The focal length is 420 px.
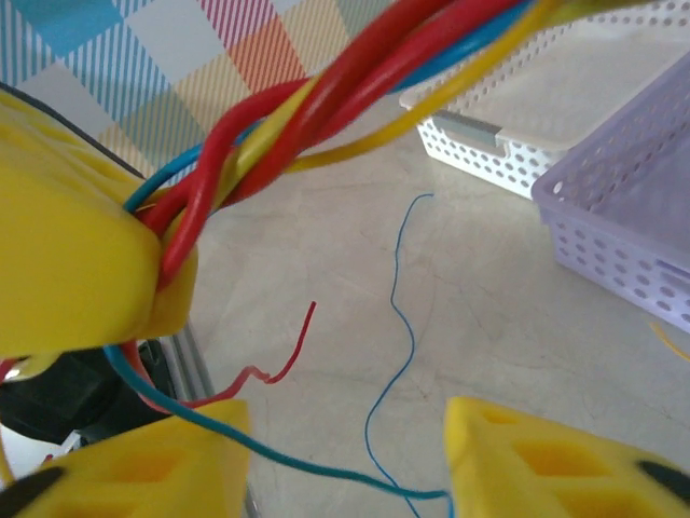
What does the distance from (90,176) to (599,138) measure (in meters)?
0.339

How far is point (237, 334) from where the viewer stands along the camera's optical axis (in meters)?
0.440

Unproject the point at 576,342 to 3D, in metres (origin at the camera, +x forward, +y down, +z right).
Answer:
(0.298, 0.058, 0.167)

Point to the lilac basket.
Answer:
(636, 237)

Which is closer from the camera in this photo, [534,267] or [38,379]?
[38,379]

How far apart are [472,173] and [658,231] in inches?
6.93

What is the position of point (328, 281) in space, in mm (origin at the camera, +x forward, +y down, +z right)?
(437, 21, -12)

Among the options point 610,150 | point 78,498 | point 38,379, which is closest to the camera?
point 78,498

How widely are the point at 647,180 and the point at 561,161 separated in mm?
116

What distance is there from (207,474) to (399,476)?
0.830 ft

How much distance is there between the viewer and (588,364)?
286 mm

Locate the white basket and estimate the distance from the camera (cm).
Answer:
[506,140], 35.0 cm

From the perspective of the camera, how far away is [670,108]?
13.31 inches

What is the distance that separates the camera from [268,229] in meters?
0.540

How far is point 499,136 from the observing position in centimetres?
34.8

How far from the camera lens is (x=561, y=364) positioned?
0.293m

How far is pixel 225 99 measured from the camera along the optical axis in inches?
23.55

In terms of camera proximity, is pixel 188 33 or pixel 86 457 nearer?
pixel 86 457

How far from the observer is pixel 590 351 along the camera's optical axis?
0.952ft
